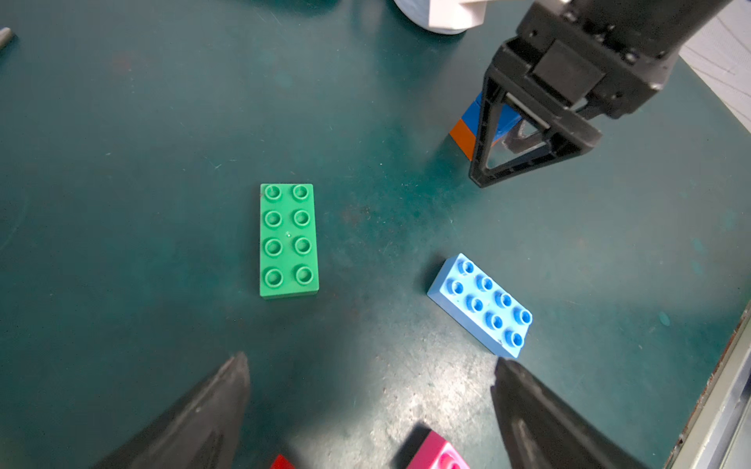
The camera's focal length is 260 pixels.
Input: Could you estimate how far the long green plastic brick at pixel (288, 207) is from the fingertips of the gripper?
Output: 10.2 cm
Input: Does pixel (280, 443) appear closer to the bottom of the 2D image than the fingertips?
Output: yes
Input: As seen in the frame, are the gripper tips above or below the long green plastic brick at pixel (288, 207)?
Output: below
